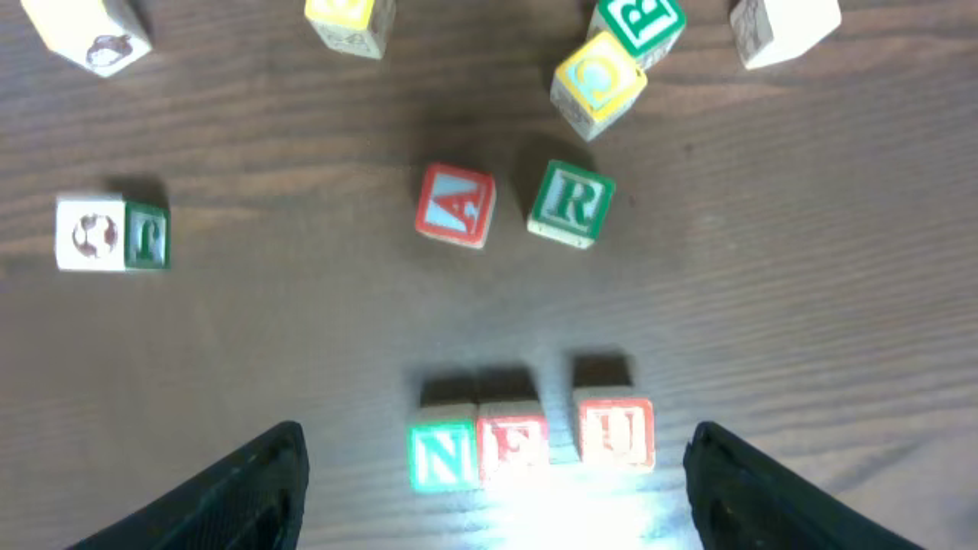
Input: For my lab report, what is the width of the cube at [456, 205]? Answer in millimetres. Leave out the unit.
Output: 31
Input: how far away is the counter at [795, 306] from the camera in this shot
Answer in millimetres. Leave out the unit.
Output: 239
